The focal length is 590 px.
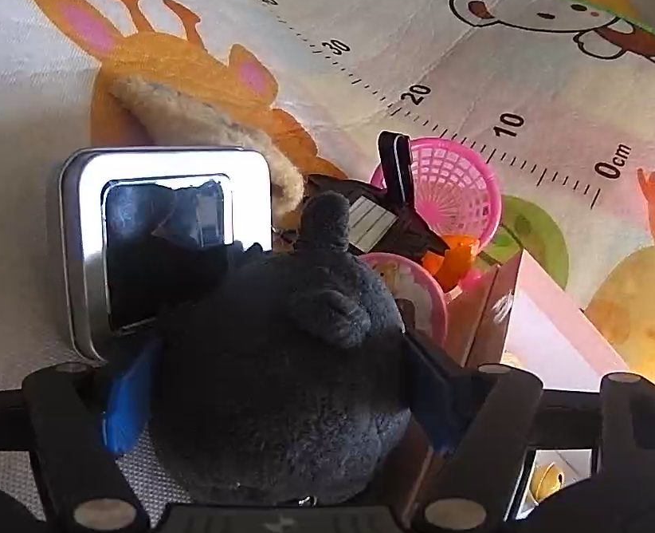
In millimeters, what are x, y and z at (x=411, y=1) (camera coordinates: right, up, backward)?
(102, 305, -639)

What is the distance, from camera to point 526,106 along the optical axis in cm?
52.3

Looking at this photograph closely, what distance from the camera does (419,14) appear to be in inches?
24.70

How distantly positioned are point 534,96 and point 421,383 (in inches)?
18.90

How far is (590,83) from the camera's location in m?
0.53

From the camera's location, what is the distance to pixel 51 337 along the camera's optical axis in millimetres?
165

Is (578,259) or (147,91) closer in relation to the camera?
(147,91)

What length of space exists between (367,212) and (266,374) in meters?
0.21

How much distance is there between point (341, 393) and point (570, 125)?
460mm

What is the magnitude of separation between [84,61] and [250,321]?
0.652ft

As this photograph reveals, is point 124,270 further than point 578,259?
No

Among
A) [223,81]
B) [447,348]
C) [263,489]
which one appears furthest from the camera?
[223,81]

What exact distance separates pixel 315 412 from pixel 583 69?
1.775 ft

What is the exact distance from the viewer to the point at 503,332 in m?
0.20

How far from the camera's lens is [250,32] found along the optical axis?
44.6cm

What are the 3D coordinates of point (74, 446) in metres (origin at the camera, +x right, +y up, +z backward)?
(-0.033, -0.024, -0.071)

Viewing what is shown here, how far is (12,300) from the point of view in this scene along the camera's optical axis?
162 mm

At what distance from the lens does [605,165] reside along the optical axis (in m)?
0.47

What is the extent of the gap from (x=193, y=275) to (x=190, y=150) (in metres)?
0.04

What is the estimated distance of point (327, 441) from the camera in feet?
0.39

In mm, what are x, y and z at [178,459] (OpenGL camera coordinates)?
(-32, -43, -125)

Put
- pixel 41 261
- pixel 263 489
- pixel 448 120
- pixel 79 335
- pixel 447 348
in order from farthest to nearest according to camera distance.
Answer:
pixel 448 120
pixel 447 348
pixel 41 261
pixel 79 335
pixel 263 489

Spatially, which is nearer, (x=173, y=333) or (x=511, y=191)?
(x=173, y=333)
